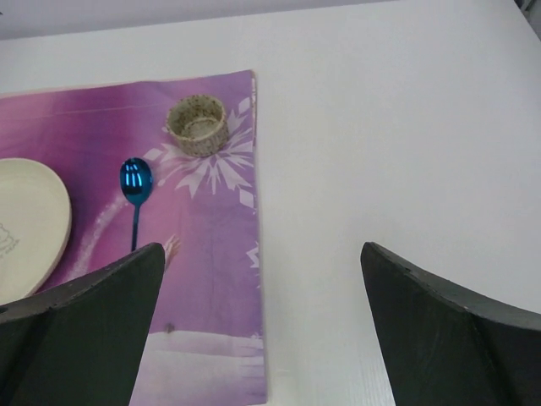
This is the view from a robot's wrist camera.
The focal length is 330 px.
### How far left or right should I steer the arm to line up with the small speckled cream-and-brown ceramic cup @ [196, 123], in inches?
3.6 left

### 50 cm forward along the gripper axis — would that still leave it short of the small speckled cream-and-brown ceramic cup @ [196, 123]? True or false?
false

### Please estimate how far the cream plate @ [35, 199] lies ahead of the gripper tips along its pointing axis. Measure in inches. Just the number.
7.0

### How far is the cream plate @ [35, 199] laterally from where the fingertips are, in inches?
10.9 left

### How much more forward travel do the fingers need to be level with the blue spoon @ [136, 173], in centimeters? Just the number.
18.8

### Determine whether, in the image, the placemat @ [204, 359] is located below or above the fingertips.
below

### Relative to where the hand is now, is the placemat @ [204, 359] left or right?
left

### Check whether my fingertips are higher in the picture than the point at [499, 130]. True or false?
false

